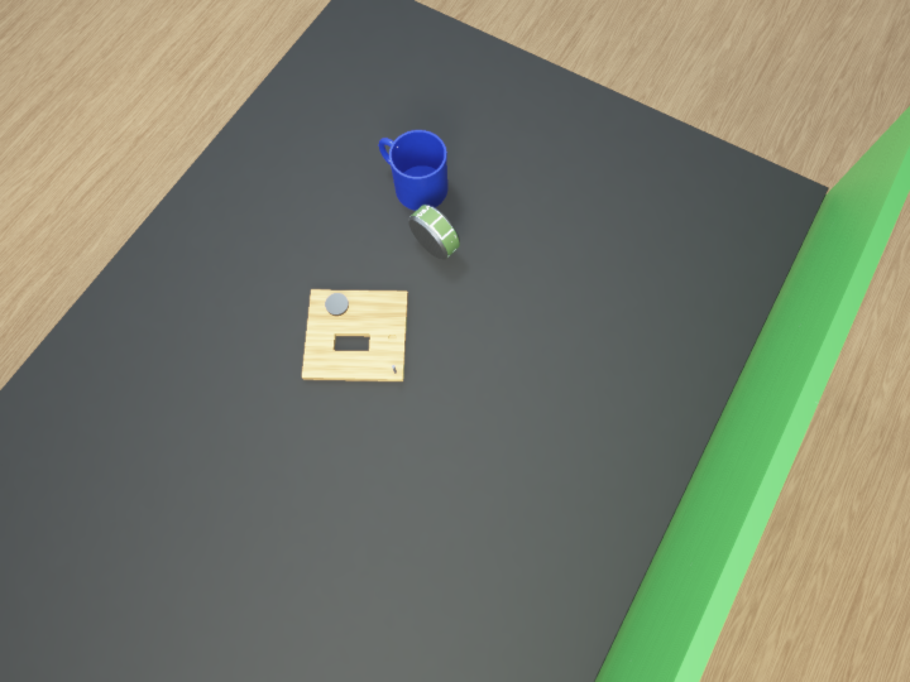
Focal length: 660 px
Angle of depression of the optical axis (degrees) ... 70°
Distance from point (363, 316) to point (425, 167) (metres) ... 0.286 m
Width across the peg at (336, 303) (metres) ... 0.036 m
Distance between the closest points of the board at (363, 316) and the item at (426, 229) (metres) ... 0.073 m
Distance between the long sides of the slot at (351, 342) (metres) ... 0.028 m
